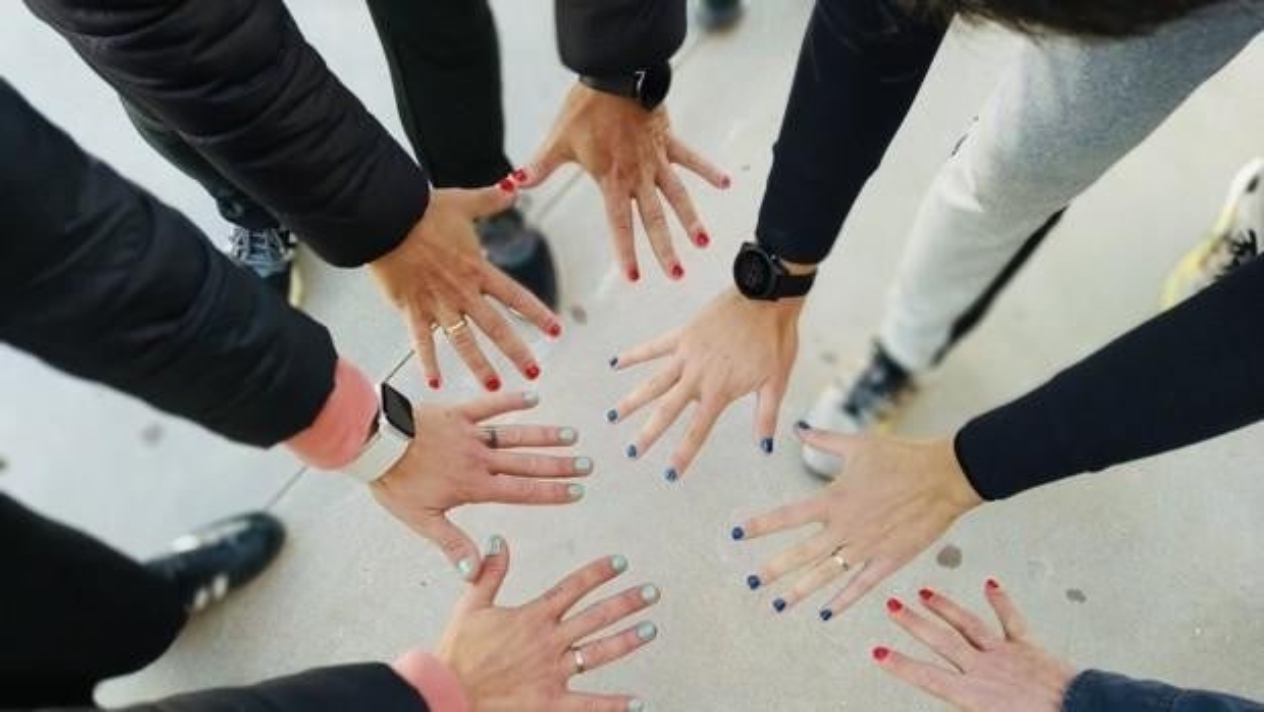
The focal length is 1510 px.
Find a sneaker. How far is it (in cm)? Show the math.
Location: (1222, 239)
Endpoints: (1167, 307), (1262, 160)
Apparent size = sqrt((1262 - 1167)^2 + (307 - 160)^2) = 175 px
Physical size ≈ 18.7 cm
Depth = focal length * physical size / apparent size = 1510 * 18.7 / 175 = 161.4 cm
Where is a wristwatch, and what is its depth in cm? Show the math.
Location: (384, 437)
Endpoints: (363, 482), (402, 394)
Apparent size = sqrt((402 - 363)^2 + (482 - 394)^2) = 96 px
Physical size ≈ 7.4 cm
Depth = focal length * physical size / apparent size = 1510 * 7.4 / 96 = 116.4 cm
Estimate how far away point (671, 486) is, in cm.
143.6
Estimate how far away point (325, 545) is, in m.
1.43
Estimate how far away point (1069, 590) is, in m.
1.37
